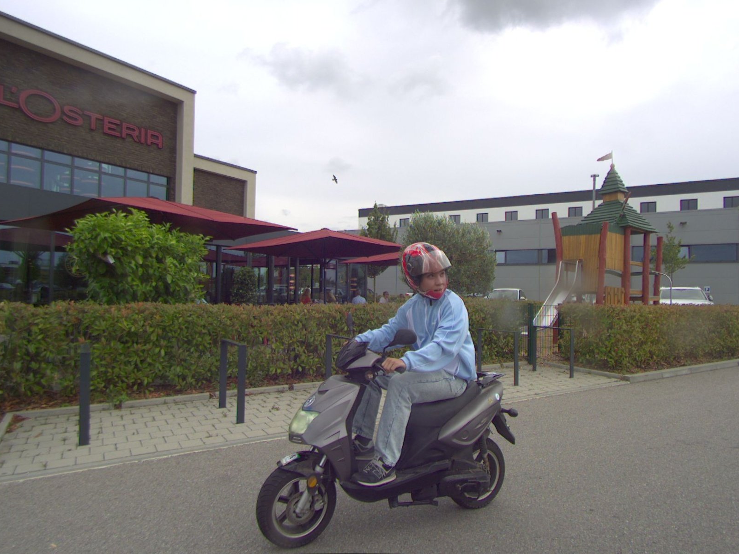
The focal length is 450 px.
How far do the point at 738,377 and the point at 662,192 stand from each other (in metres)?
59.3

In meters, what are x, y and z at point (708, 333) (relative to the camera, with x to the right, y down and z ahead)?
(7.16, 1.15, 9.90)

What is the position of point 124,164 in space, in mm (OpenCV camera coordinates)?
(-9646, -4264, 17546)

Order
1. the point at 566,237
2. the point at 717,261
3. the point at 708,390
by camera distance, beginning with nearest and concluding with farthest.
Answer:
the point at 708,390 < the point at 566,237 < the point at 717,261

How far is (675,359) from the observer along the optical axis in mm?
8939

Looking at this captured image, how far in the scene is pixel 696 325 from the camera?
10.0 metres

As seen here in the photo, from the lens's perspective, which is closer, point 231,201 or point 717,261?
point 231,201

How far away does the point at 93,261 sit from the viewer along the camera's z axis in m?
5.98

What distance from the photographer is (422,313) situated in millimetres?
3148

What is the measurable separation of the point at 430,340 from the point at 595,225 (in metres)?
11.6

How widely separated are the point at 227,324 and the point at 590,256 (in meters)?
10.8

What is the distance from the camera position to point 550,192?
208 ft

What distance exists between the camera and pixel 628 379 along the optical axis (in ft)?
24.3

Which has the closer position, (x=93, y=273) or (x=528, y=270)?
(x=93, y=273)

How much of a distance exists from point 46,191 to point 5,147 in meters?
4.95

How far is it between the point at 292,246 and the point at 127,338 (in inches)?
407

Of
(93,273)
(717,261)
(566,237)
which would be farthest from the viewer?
(717,261)

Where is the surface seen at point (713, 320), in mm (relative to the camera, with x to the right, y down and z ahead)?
(7545, 920, 10270)

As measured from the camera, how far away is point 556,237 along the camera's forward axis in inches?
542

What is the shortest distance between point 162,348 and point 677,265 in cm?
3492

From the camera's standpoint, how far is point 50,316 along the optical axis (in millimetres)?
5003

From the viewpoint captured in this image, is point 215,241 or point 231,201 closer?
point 215,241

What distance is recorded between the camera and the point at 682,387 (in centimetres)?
690
